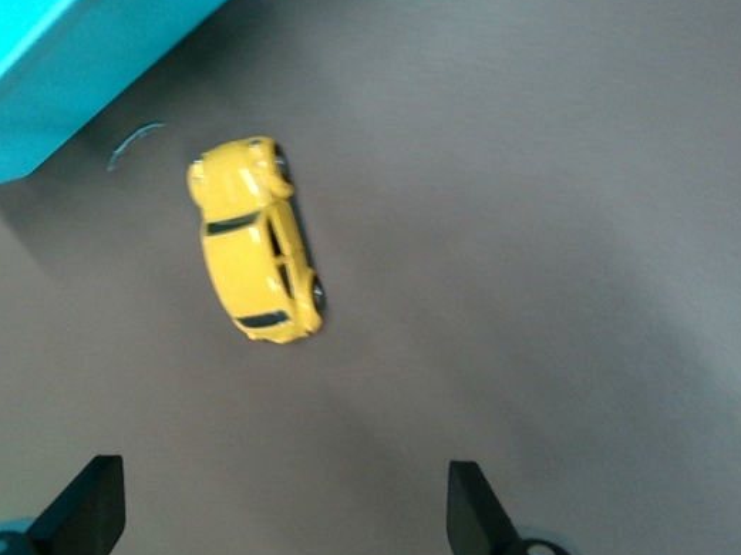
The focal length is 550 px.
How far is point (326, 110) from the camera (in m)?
0.268
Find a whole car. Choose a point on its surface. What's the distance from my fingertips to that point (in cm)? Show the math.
Where the fingertips would meet: pixel (287, 490), depth ≈ 16.4 cm
Whole car: pixel (256, 242), depth ≈ 26.0 cm
Ahead = object depth − fingertip depth = 26.0 − 16.4 = 9.6 cm
Right of the fingertips ≈ -2.0 cm
Down from the fingertips ≈ -8.1 cm
Total distance = √(ahead² + right² + down²) = √(9.6² + (-2.0)² + (-8.1)²) = 12.7 cm
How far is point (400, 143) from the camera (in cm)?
26.4
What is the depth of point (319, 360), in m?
0.308
